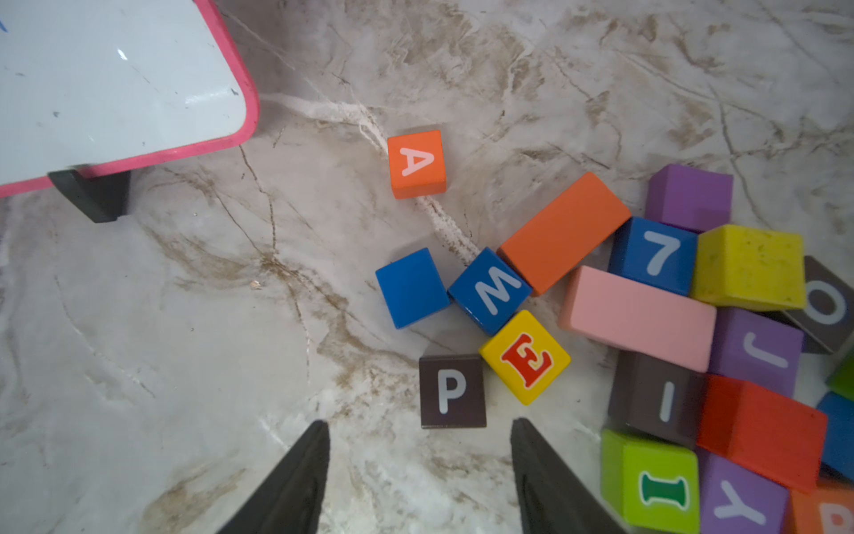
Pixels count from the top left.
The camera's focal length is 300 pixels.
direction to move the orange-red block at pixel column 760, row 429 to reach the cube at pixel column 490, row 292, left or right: left
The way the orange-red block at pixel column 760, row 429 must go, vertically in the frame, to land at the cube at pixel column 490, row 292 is up.
